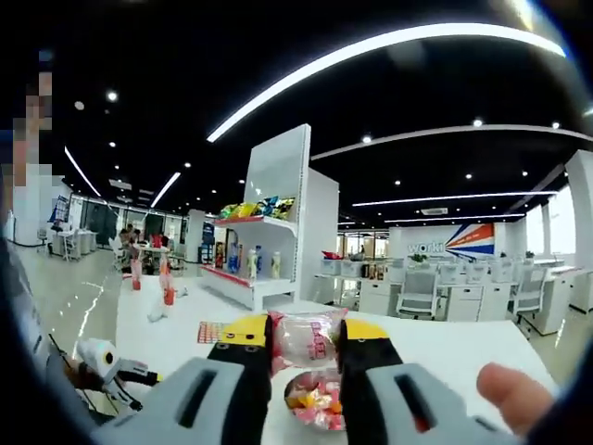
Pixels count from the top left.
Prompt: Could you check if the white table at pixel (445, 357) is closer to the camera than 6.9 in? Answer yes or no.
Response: no

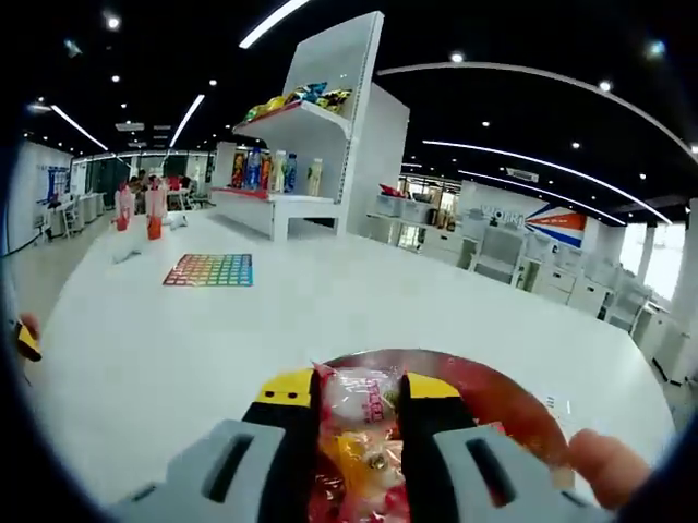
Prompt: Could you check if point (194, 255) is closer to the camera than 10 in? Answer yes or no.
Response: no

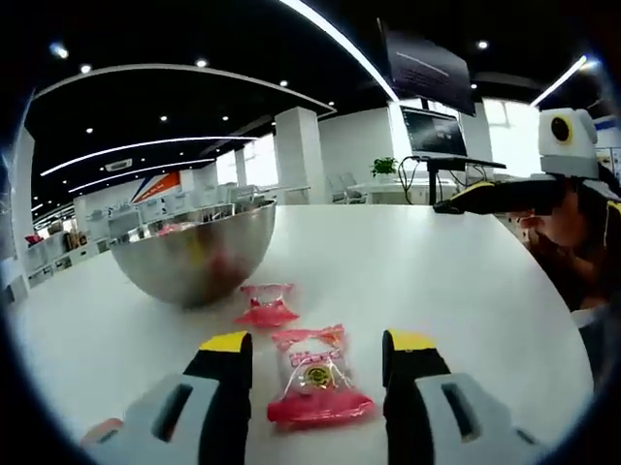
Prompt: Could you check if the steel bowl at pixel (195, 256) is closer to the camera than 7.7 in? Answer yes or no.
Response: yes

